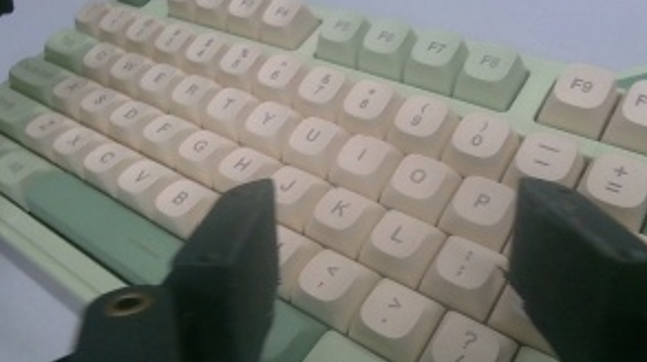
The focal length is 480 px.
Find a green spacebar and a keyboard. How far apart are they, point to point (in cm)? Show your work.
Green spacebar: at (126, 243), depth ≈ 14.0 cm
Keyboard: at (210, 84), depth ≈ 17.4 cm
Gap in the image plane ≈ 5.8 cm
Depth gap = 17.4 - 14.0 = 3.4 cm
Distance = sqrt(gap in the image plane^2 + depth gap^2) = sqrt(5.8^2 + 3.4^2) = 6.7 cm
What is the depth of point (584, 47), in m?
0.204
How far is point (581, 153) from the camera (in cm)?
13.3
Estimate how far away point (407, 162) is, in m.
0.138
